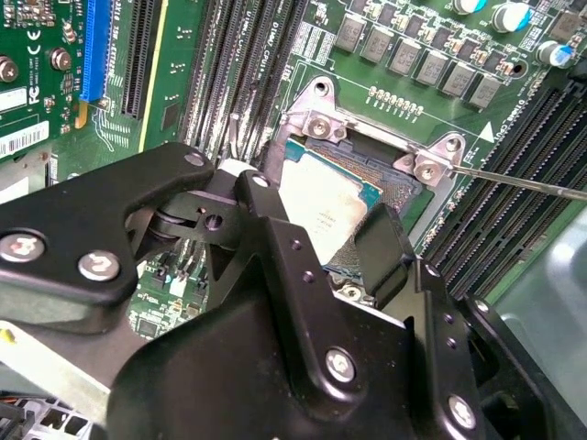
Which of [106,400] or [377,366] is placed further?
[377,366]

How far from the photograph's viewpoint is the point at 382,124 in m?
0.14

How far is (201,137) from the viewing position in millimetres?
152

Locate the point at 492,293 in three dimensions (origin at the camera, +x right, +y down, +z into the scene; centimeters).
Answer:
(9.6, 3.7, 17.3)

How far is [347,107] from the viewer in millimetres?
142

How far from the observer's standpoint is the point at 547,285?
0.16 m

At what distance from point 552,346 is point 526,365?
58mm

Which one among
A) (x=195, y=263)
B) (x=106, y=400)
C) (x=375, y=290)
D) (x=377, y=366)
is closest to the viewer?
(x=106, y=400)

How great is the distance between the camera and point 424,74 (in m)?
0.13

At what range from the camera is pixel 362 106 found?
14.1 centimetres

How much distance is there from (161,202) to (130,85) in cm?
6.8

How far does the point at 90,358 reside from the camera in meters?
0.06

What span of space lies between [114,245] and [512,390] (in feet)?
0.35

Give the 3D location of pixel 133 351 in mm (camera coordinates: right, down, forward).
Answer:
(-29, 24, 65)

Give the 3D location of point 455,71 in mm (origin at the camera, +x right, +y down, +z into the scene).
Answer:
(57, -50, 125)

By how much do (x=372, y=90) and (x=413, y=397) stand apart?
106 mm

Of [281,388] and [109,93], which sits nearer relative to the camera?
[281,388]

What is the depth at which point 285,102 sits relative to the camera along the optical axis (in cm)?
14.3

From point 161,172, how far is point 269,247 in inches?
1.44

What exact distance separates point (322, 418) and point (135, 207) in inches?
2.34

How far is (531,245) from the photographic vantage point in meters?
0.16

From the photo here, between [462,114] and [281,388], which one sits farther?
[462,114]

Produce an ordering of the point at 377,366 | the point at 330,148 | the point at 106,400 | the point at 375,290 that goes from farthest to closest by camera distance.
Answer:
the point at 330,148 > the point at 375,290 > the point at 377,366 > the point at 106,400
